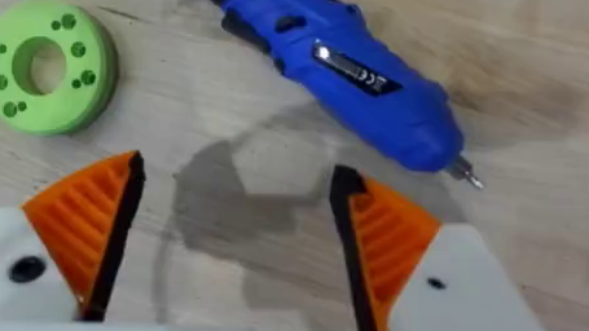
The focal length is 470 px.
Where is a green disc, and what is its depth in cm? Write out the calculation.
Position in the image: (38, 23)
Edges: (47, 0), (47, 133)
Span in the image = 133 - 0 = 133 px
Physical span ≈ 8.5 cm
Distance = focal length × physical span / span in the image = 470 × 8.5 / 133 = 30.0 cm
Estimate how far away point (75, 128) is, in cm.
31.5
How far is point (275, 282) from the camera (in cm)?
30.2
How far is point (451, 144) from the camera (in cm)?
24.7
